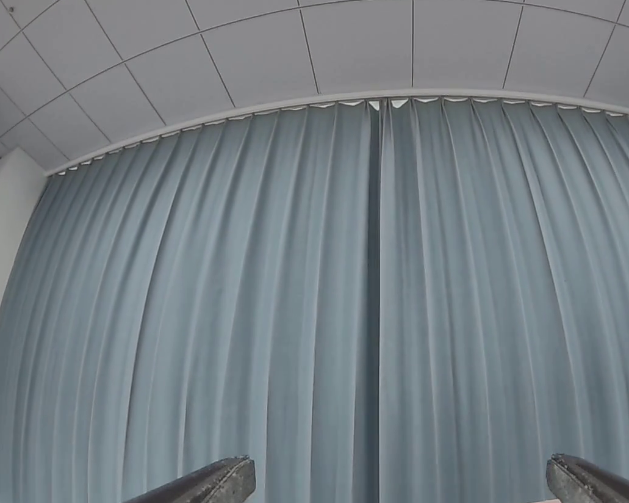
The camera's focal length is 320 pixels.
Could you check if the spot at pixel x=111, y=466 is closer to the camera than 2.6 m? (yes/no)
Yes
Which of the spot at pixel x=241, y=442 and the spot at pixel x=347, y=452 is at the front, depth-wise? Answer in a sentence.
The spot at pixel x=347, y=452 is closest.
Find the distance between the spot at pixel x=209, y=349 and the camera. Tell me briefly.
1.44 m from the camera.
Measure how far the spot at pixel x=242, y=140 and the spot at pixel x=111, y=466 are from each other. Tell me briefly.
Best guess: 1.99 m.
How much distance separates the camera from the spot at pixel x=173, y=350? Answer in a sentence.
I'd estimate 1.49 m.
